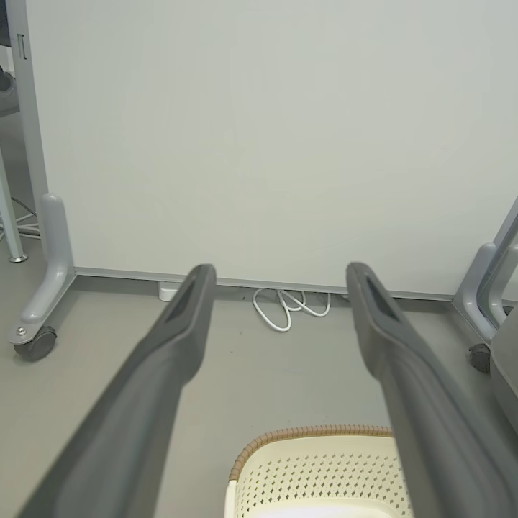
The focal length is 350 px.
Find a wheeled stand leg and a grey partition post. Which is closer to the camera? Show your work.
Wheeled stand leg: pixel (31, 335), depth ≈ 59.4 cm
Grey partition post: pixel (479, 297), depth ≈ 91.8 cm
Compare the depths: 59.4 < 91.8
Closer: wheeled stand leg
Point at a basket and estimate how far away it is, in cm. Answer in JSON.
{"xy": [316, 472], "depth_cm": 47.4}
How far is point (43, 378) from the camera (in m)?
0.596
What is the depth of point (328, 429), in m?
0.443
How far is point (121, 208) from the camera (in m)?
0.684
